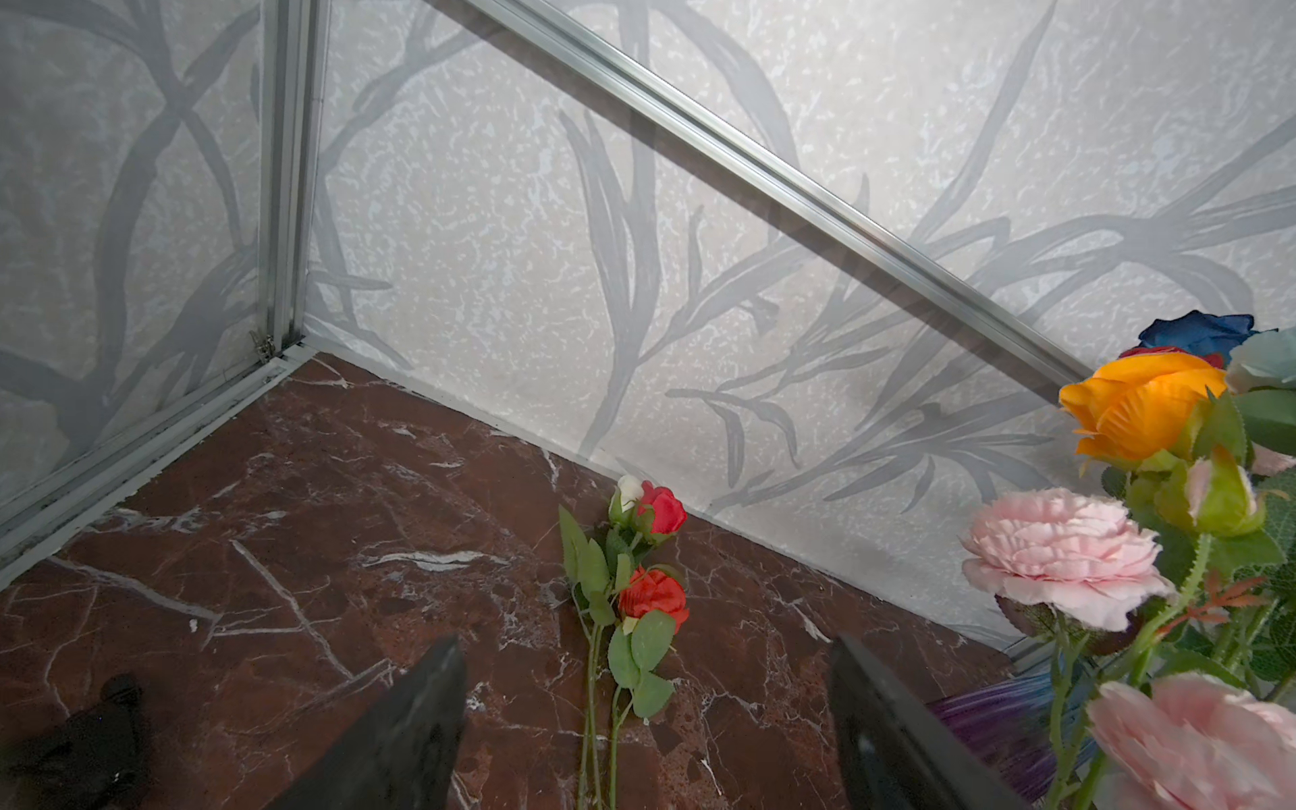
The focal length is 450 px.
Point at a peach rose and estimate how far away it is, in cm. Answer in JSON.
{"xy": [1060, 547], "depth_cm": 19.7}
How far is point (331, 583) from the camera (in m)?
0.365
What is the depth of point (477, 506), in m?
0.479
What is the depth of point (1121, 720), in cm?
16.5
